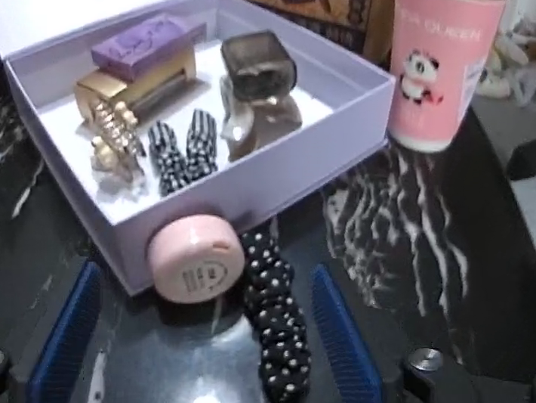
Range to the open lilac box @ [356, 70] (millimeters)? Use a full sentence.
The open lilac box @ [356, 70] appears at a camera distance of 337 millimeters.
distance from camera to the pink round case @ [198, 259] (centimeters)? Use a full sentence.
Looking through the camera, the pink round case @ [198, 259] is about 22.1 centimeters away.
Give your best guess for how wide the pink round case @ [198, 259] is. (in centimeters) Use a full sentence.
Width-wise, the pink round case @ [198, 259] comes in at 4.7 centimeters.
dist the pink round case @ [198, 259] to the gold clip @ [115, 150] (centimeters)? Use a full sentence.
The direct distance between the pink round case @ [198, 259] and the gold clip @ [115, 150] works out to 11.1 centimeters.
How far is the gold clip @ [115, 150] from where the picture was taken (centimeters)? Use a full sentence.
The camera sees the gold clip @ [115, 150] at a depth of 30.1 centimeters.
